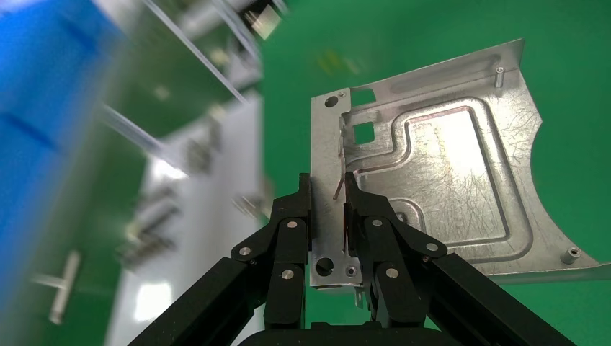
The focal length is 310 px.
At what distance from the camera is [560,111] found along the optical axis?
346mm

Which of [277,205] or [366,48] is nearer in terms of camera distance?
[277,205]

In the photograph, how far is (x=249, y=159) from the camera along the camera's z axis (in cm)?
70.4

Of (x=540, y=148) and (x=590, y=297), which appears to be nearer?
(x=590, y=297)

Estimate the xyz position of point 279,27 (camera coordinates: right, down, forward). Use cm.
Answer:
(-5.9, -33.6, 70.1)

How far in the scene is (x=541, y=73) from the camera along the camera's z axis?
376mm

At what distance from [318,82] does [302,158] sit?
0.507 ft

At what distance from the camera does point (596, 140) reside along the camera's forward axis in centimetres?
31.7

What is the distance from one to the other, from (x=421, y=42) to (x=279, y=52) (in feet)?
0.957

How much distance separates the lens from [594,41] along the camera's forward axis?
36.5 cm

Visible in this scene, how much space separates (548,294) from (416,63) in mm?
342

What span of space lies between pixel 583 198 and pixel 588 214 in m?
0.016

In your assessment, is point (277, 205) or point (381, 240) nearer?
point (381, 240)

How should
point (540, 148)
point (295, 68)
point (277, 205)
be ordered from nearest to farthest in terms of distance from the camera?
point (277, 205), point (540, 148), point (295, 68)

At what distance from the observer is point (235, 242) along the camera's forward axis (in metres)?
0.607

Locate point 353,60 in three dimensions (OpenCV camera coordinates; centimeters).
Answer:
(8.1, -20.1, 53.9)

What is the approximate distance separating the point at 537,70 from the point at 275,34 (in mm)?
507

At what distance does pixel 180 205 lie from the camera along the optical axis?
29.02 inches

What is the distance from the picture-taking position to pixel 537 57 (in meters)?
0.388

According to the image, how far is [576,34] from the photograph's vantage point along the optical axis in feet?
1.247

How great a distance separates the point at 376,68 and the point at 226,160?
1.327 feet

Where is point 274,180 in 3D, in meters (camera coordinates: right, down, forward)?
(-0.049, 0.006, 0.490)

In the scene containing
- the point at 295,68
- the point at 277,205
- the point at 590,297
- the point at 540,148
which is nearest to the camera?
the point at 277,205
